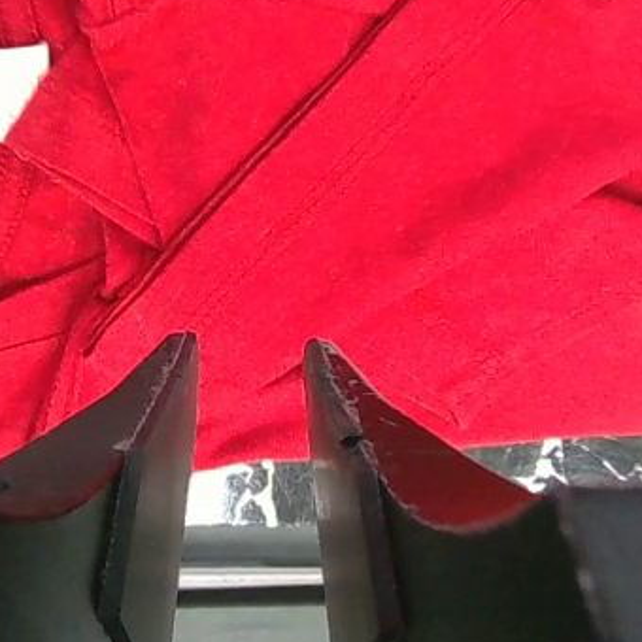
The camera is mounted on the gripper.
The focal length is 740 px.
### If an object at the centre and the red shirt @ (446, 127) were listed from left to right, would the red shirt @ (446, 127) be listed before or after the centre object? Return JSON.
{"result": "after"}

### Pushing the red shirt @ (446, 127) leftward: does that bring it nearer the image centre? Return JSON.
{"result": "yes"}

